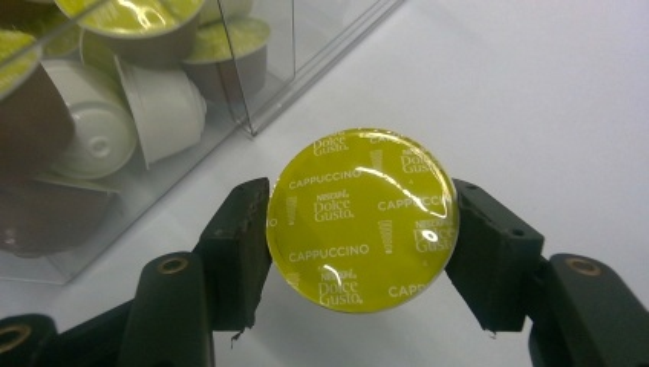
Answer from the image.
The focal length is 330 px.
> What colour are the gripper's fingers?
The gripper's fingers are black.
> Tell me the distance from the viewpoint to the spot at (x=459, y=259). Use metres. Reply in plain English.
Somewhere near 0.081 m.
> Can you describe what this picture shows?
A gripper holds a Nescafé Dolce Gusto cappuccino capsule above a white surface, next to a clear container with more capsules in it.
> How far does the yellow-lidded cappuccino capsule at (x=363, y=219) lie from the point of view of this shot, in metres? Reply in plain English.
It's about 0.075 m away.
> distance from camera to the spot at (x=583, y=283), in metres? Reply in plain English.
Its depth is about 0.058 m.
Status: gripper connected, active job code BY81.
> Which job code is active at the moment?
The active job code is BY81.
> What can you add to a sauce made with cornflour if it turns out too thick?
A little water or stock
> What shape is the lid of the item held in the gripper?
Round
